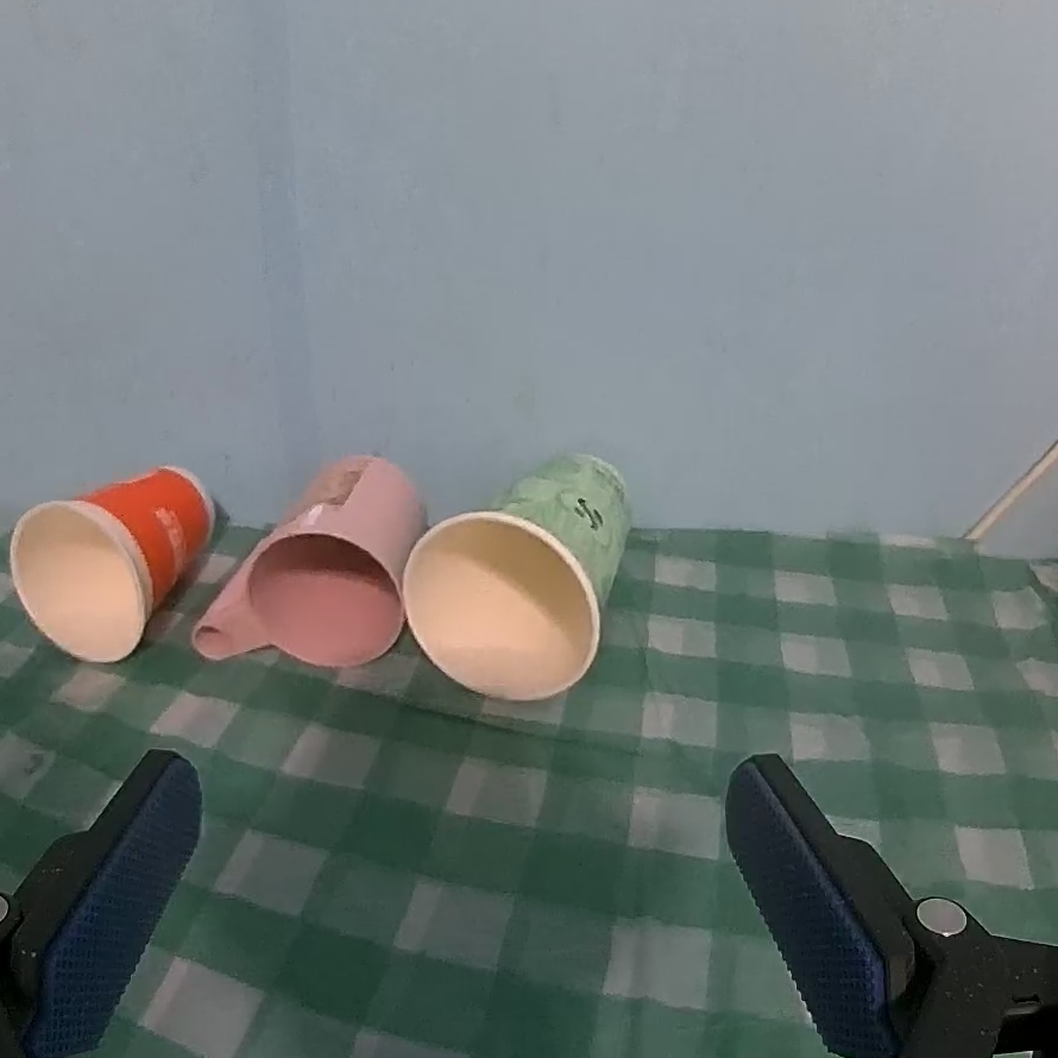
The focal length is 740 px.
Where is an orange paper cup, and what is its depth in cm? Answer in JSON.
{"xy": [92, 561], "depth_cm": 37.2}
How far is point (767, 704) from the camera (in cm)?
30.2
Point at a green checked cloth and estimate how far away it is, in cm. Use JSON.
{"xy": [463, 1049], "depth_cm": 18.5}
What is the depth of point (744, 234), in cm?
32.4
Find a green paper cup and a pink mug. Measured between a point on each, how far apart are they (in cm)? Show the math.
Green paper cup: pixel (508, 587), depth ~ 35.3 cm
Pink mug: pixel (316, 593), depth ~ 35.7 cm
Difference in the image plane ~ 9.4 cm
Depth difference = 35.7 - 35.3 = 0.4 cm
Straight-line distance = sqrt(difference in the image plane**2 + depth difference**2) = sqrt(9.4**2 + 0.4**2) = 9.4 cm
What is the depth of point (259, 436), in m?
0.43
